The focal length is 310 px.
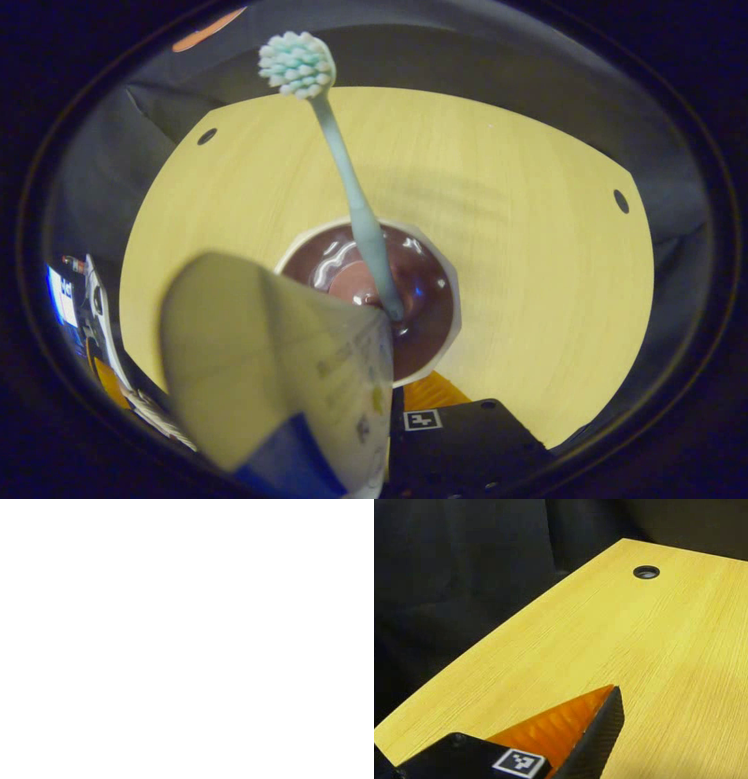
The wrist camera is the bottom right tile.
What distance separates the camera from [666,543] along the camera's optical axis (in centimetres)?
57.8

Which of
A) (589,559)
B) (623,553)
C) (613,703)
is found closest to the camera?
(613,703)

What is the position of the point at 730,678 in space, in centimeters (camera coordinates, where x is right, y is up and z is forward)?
(18.9, -6.1, 30.4)

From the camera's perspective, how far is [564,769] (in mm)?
98

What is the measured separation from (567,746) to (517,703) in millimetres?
244

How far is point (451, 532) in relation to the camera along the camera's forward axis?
59.5 centimetres

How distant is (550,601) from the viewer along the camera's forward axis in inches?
19.09

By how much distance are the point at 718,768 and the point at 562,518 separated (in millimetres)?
667

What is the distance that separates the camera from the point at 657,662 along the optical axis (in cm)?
35.0

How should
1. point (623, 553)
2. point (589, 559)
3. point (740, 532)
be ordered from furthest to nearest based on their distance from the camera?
point (589, 559), point (623, 553), point (740, 532)

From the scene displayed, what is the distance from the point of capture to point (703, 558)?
1.676 ft

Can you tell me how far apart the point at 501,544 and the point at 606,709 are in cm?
61.0

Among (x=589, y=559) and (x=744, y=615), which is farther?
(x=589, y=559)

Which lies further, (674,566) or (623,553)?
(623,553)

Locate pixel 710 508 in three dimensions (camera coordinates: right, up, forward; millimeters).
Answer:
(272, 281, 453)

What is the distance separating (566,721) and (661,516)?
1.848 ft

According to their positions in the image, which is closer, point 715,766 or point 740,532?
point 715,766

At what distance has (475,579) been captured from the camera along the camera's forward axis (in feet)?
2.230

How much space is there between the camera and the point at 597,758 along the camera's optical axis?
12.5 cm

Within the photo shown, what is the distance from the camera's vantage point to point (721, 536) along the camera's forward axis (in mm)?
479

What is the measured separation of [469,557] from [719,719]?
1.983 ft

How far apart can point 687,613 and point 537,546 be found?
0.441 metres

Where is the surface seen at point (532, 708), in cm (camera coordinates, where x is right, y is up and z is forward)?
(-3.9, -9.0, 33.8)
